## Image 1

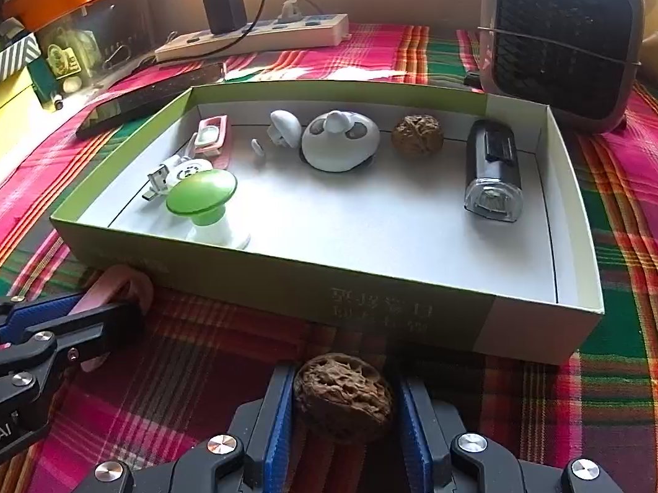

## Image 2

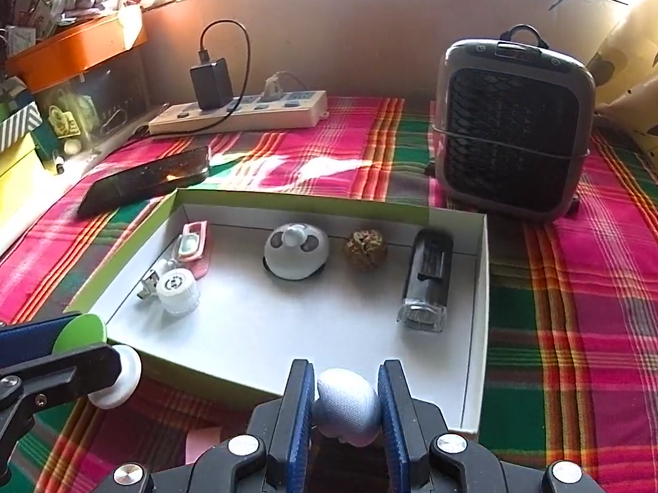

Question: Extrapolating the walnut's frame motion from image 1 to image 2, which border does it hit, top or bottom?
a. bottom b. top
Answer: b. top

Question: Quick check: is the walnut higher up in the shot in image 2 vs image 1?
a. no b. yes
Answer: b. yes

